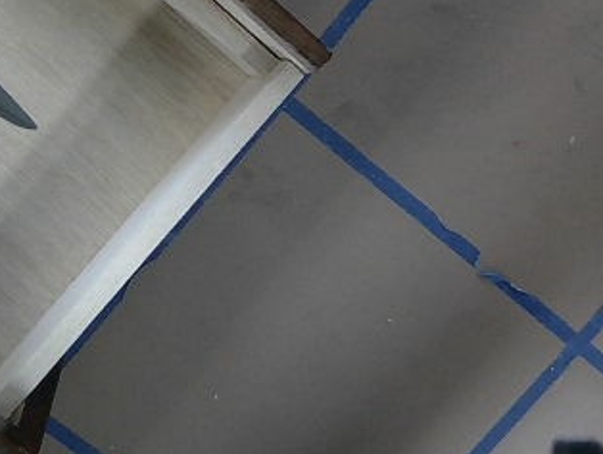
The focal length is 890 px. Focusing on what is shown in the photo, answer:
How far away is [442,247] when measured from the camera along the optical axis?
54.4cm

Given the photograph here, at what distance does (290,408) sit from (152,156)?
0.740 ft

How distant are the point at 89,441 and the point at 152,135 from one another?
9.39 inches

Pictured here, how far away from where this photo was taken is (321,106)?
0.51 m

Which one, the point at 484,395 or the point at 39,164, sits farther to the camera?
the point at 484,395

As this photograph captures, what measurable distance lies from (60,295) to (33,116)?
8.1 centimetres

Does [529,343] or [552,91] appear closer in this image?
[552,91]

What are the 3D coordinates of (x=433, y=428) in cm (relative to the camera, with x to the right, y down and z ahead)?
(8.0, 12.2, 57.3)

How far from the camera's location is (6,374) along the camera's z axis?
0.36m

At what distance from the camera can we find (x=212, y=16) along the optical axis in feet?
1.14

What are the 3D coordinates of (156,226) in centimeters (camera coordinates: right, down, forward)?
(-5.7, 0.0, 34.8)

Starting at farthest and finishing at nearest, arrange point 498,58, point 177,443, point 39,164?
1. point 177,443
2. point 498,58
3. point 39,164

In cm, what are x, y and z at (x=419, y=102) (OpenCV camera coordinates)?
(6.8, -7.2, 51.9)

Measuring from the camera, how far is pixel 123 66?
38.0 centimetres

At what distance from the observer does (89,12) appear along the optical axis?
373mm

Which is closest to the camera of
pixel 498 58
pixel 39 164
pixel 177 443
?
pixel 39 164

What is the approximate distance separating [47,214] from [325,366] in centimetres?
22.8

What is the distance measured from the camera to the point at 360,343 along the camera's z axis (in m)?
0.55

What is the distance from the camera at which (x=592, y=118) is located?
0.54 metres

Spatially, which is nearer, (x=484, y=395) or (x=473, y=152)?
(x=473, y=152)

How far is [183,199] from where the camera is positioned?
1.144 ft

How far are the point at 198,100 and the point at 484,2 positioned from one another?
205 millimetres

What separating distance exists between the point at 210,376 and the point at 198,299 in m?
0.05
